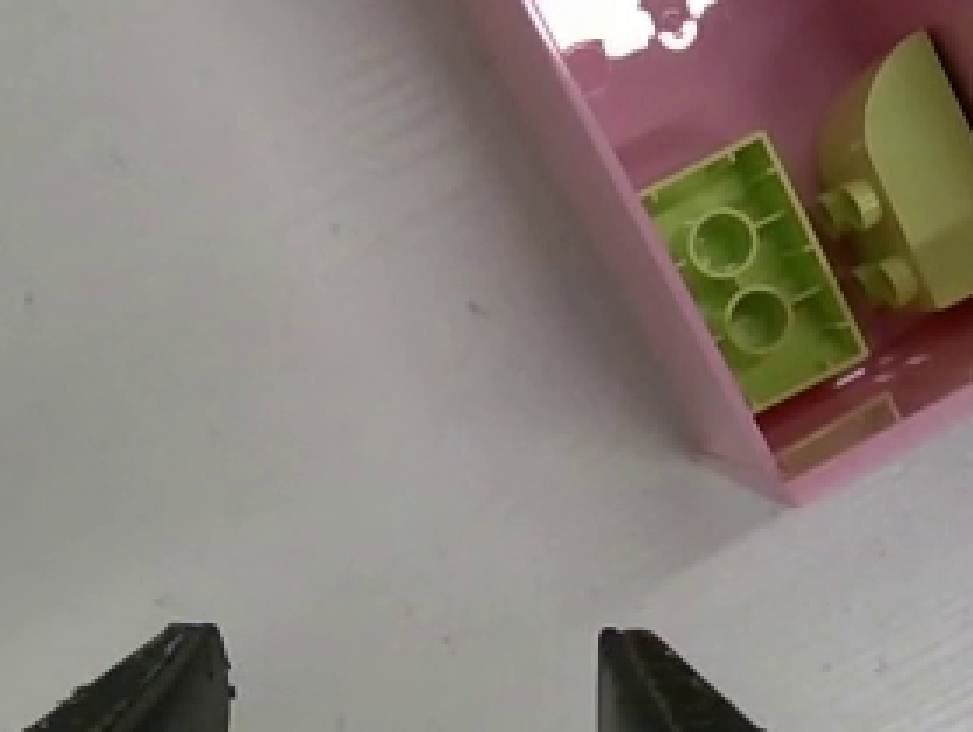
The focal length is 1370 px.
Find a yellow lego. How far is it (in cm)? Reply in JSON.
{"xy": [915, 204], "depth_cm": 24.7}
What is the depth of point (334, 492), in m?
0.287
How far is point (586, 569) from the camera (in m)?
0.289
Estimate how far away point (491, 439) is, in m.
0.286
